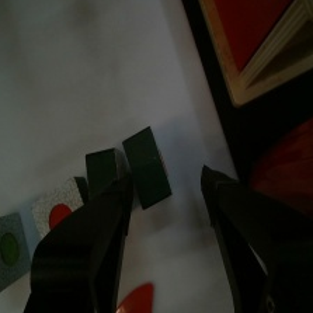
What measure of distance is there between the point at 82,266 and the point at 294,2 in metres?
0.120

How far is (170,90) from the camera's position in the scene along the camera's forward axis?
0.180 meters

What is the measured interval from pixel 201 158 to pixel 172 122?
32 millimetres

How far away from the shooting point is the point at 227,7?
0.157m

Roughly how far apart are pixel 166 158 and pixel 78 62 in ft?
0.315

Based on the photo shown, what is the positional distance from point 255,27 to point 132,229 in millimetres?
137

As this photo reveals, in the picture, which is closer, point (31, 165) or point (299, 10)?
point (299, 10)

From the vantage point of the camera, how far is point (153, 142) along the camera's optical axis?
15.2cm

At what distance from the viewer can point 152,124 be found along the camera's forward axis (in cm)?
17.9

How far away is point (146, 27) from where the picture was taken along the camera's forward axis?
184 millimetres

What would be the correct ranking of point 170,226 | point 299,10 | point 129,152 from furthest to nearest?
point 170,226 → point 129,152 → point 299,10

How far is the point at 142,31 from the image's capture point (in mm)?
184

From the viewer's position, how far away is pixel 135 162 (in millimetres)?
152

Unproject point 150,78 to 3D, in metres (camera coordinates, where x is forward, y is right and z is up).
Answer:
(0.181, -0.005, 0.049)

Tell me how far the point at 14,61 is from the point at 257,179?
20.9 cm

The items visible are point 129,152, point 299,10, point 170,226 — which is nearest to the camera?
point 299,10

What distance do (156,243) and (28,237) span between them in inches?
4.13

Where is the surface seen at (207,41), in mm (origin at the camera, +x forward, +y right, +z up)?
(181, 42, 72)

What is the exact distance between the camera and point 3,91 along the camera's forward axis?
18.6 centimetres

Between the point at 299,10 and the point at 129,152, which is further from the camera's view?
the point at 129,152

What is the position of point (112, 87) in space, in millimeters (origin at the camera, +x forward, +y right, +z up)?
(182, -36, 43)

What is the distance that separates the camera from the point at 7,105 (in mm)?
185

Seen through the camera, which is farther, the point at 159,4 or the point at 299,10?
the point at 159,4
